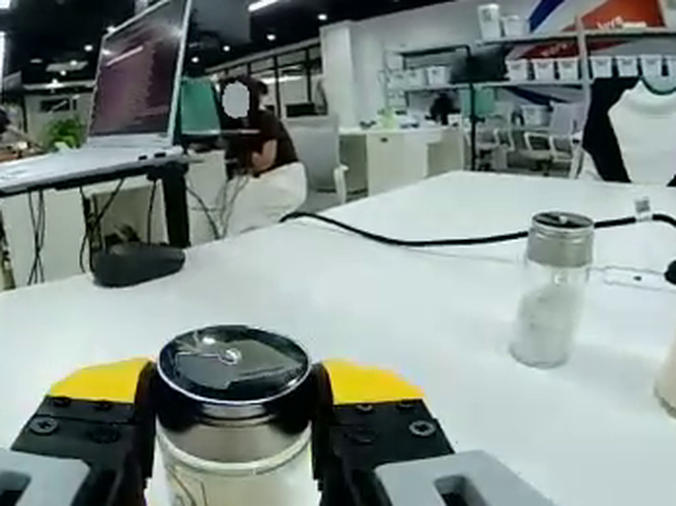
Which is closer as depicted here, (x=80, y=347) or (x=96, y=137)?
(x=80, y=347)

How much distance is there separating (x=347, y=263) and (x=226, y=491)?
343mm

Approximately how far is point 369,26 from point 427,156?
296.8 centimetres

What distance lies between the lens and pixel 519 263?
409mm

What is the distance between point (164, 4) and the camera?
1.606ft

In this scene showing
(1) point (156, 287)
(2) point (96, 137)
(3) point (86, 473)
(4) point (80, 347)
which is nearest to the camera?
(3) point (86, 473)

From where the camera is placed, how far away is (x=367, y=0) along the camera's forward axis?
16.568 ft

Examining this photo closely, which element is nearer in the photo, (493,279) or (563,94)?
(493,279)

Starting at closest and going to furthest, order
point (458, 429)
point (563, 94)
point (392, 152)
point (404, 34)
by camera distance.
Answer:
point (458, 429) < point (392, 152) < point (563, 94) < point (404, 34)

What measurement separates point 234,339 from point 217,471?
4.0 centimetres

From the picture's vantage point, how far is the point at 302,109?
553.1cm

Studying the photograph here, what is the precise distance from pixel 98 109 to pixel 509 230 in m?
0.738

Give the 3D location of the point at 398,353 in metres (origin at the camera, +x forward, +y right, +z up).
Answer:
(0.270, 0.042, -0.067)

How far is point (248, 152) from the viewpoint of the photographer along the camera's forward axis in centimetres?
206.4

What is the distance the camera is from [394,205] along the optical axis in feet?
2.284

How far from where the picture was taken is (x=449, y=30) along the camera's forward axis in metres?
4.841

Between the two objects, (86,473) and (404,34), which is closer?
(86,473)

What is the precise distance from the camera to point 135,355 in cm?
25.5

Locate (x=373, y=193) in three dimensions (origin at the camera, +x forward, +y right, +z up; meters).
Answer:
(3.499, 0.304, 0.496)

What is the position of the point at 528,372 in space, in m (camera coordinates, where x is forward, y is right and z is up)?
(0.234, 0.123, -0.078)

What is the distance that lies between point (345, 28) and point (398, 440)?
5.922 meters

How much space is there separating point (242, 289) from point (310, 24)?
5813 mm

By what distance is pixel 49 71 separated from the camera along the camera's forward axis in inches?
164.13
